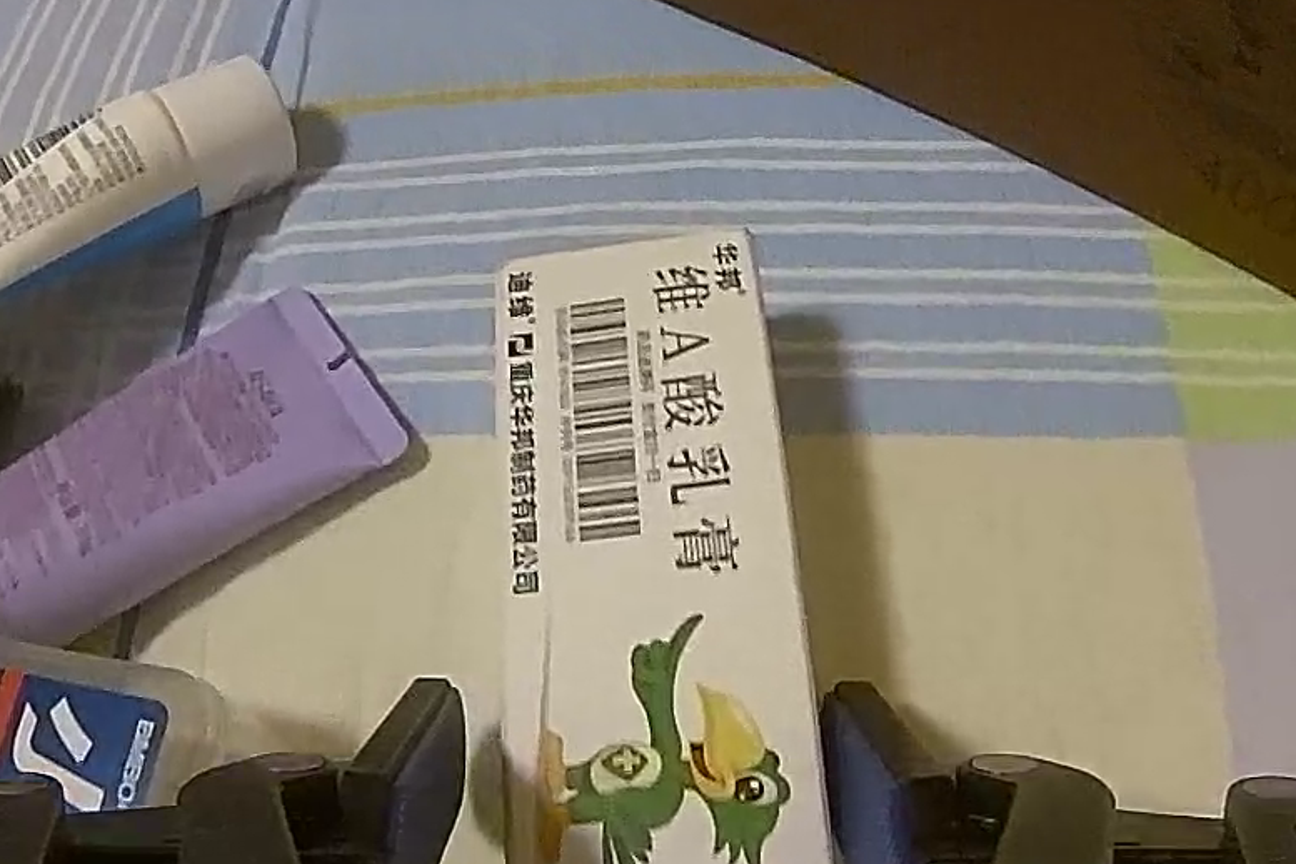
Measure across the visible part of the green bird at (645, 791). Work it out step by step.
Physical span ≈ 2.5 cm
Endpoints: (543, 850), (759, 728)
Span in the image = √((759 - 543)² + (850 - 728)²) = 248 px
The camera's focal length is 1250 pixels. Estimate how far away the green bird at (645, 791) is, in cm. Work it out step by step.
Distance = focal length · physical span / span in the image = 1250 · 2.5 / 248 = 12.6 cm
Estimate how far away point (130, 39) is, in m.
0.27
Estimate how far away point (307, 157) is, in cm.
23.8
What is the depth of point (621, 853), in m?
0.12
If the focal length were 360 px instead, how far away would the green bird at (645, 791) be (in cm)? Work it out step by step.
Distance = focal length · physical span / span in the image = 360 · 2.5 / 248 = 3.6 cm
